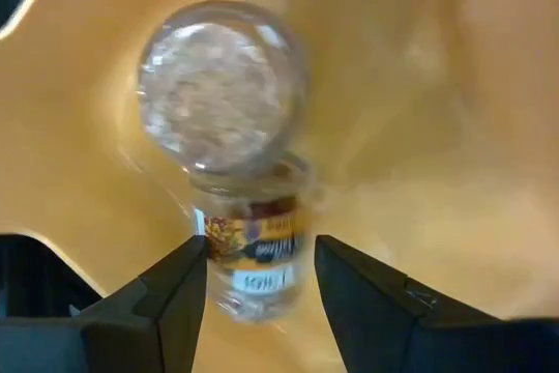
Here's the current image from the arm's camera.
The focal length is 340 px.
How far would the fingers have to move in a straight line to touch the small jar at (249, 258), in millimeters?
5 mm in a straight line.
